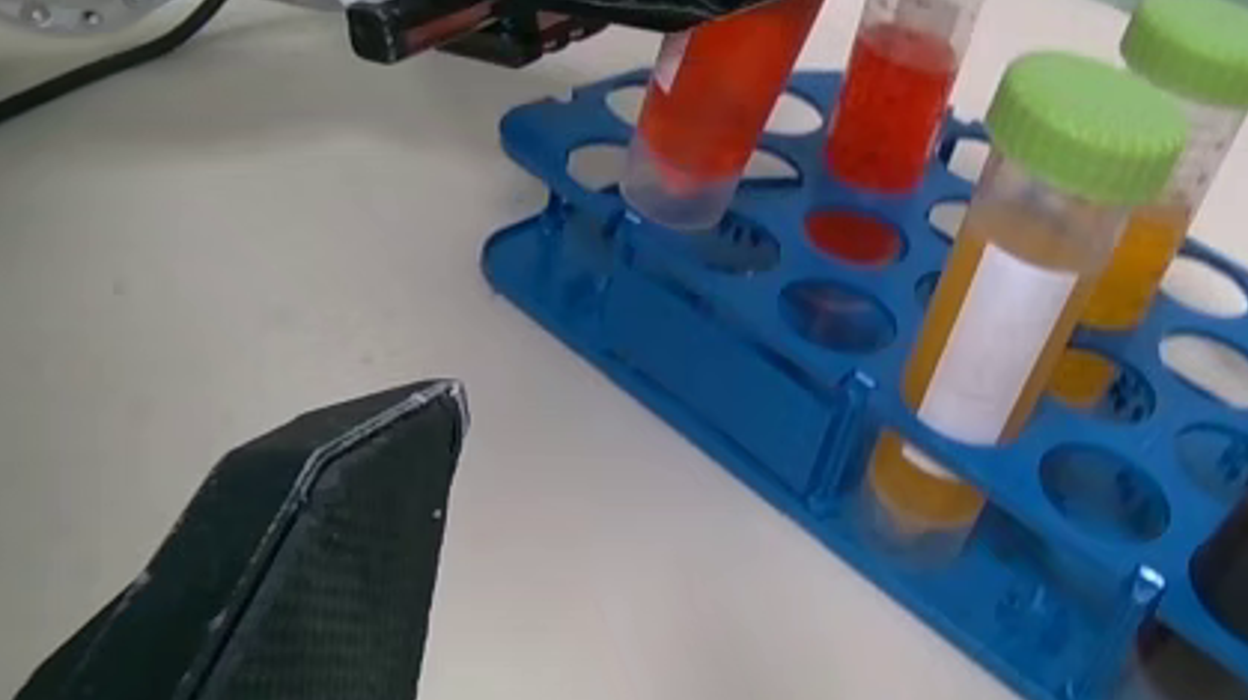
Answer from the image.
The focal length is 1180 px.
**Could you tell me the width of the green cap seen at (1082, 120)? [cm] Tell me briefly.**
Roughly 3.2 cm.

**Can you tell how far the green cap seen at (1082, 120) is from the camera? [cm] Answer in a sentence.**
That's 19.7 cm.

